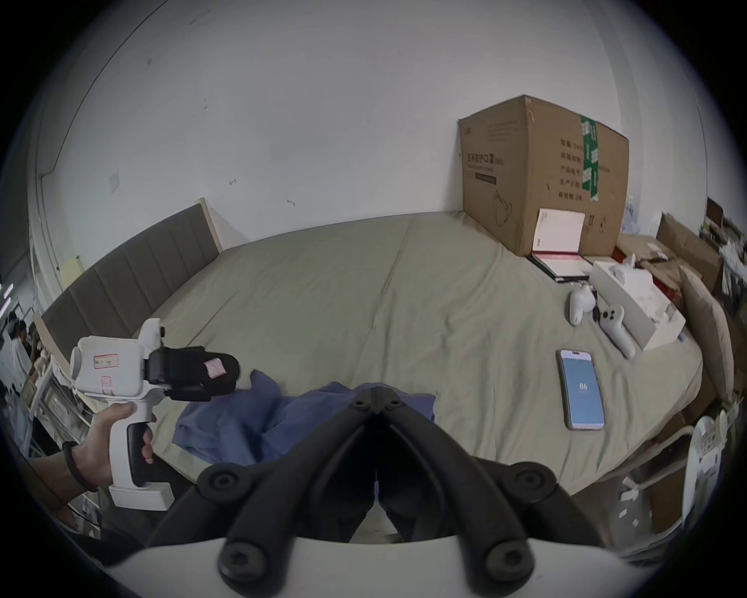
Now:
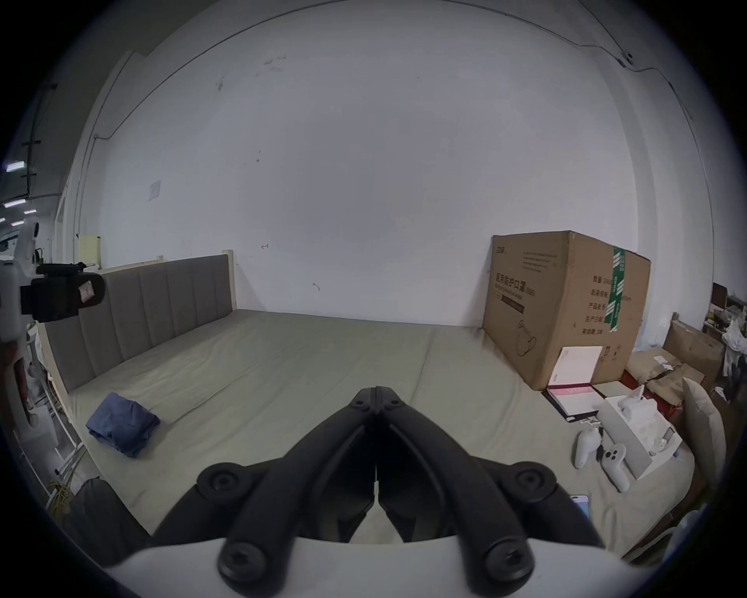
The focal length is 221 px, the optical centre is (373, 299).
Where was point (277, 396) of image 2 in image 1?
[265, 298]
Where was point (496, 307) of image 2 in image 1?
[472, 186]
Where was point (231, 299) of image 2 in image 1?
[215, 242]
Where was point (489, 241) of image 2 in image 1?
[455, 126]
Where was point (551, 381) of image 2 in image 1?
[535, 246]
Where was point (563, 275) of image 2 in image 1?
[525, 137]
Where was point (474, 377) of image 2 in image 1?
[453, 248]
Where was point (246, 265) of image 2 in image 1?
[220, 207]
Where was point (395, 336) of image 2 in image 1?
[374, 228]
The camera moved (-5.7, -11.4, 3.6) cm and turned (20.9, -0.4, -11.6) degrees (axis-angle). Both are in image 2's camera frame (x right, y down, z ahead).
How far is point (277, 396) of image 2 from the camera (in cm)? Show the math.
In image 1: (265, 298)
Lens distortion: too large to triangulate
Depth by eye ≈ 51.9 cm
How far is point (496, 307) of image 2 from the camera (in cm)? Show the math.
In image 1: (472, 186)
Lens distortion: too large to triangulate
Depth by eye ≈ 95.8 cm
